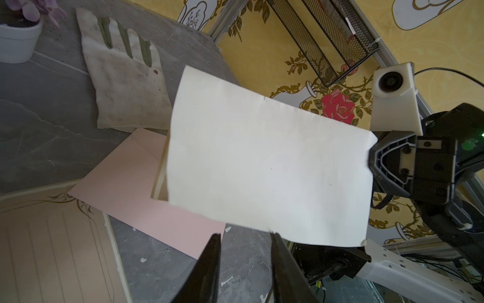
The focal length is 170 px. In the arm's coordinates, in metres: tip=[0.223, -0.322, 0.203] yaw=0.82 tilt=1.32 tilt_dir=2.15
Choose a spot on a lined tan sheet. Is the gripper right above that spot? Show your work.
Lined tan sheet: at (59, 262)
Where the gripper would land: (130, 281)
Error right in the image ≈ -0.070 m
Error up in the image ≈ 0.010 m
Image right, in the arm's axes = (cos(yaw), sin(yaw)) = (cos(0.82), sin(0.82)) = (0.682, 0.731)
Image up, in the arm's axes = (-sin(yaw), cos(yaw)) = (-0.731, 0.682)
Move = error right × image right + error up × image up = -0.070 × (0.682, 0.731) + 0.010 × (-0.731, 0.682) = (-0.055, -0.044) m
Goal = tip + move = (0.223, -0.322) + (-0.055, -0.044) = (0.168, -0.366) m
Distance to move = √((-0.055)² + (-0.044)²) = 0.070 m
Lined up (within 0.02 m)? 0.070 ≥ 0.02, so no
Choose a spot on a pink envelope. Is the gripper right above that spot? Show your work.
Pink envelope: at (115, 188)
Where the gripper would land: (130, 281)
Error right in the image ≈ -0.060 m
Error up in the image ≈ 0.091 m
Image right, in the arm's axes = (cos(yaw), sin(yaw)) = (cos(0.82), sin(0.82)) = (0.682, 0.731)
Image up, in the arm's axes = (-sin(yaw), cos(yaw)) = (-0.731, 0.682)
Move = error right × image right + error up × image up = -0.060 × (0.682, 0.731) + 0.091 × (-0.731, 0.682) = (-0.107, 0.018) m
Goal = tip + move = (0.223, -0.322) + (-0.107, 0.018) = (0.116, -0.304) m
Distance to move = √((-0.107)² + 0.018²) = 0.109 m
Lined up (within 0.02 m)? 0.109 ≥ 0.02, so no
